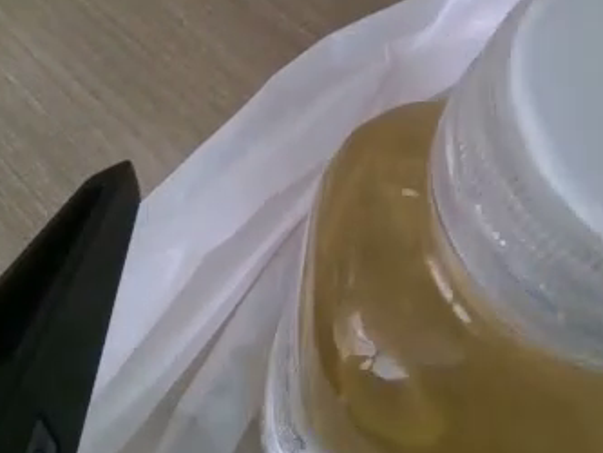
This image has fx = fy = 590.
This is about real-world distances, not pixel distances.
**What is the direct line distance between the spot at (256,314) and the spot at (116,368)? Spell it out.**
five centimetres

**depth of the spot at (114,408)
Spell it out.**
nineteen centimetres

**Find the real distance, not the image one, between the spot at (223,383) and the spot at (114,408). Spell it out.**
four centimetres

